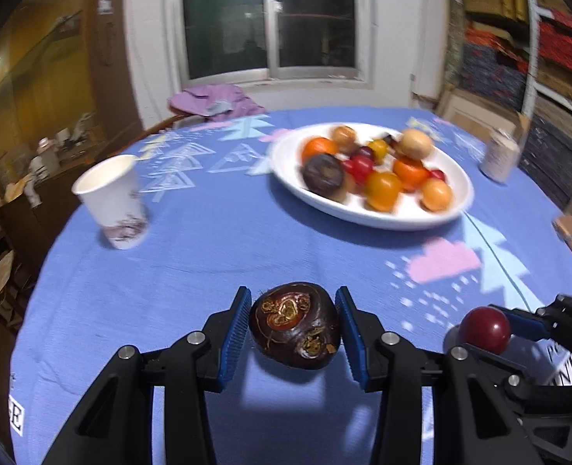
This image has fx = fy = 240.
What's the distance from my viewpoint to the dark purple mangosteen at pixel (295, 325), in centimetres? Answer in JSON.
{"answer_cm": 9.8}

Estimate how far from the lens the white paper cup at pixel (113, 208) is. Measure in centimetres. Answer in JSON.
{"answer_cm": 18.2}

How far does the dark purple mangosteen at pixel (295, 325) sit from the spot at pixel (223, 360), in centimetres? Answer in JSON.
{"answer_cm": 3.8}

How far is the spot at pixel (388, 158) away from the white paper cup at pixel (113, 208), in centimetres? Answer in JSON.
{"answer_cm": 35.3}

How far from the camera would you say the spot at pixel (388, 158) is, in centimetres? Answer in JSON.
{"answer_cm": 32.0}

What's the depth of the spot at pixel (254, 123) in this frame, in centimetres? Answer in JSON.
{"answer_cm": 46.0}

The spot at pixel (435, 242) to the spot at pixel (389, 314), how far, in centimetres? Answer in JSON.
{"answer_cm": 10.0}

